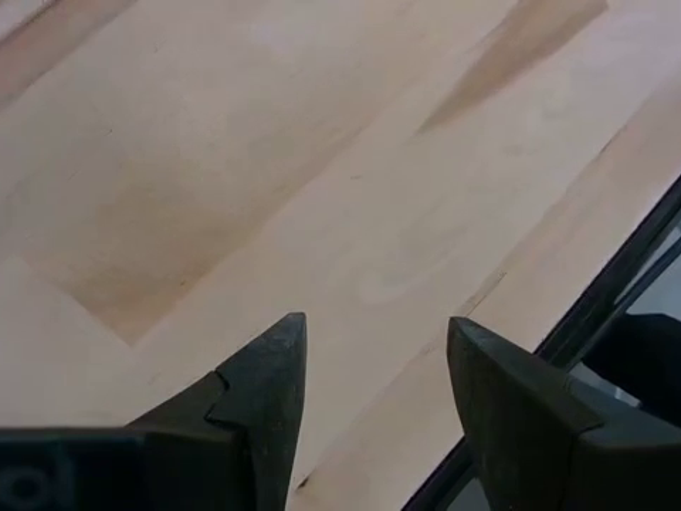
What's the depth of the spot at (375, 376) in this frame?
roughly 7.4in

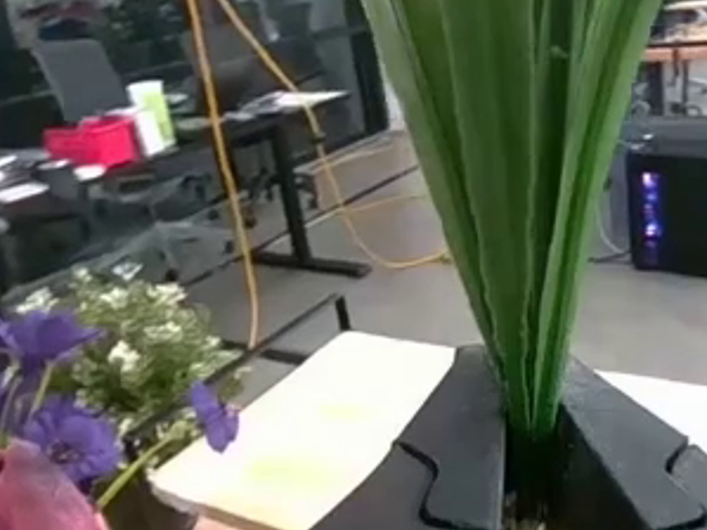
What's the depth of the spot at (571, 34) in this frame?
roughly 3.3in

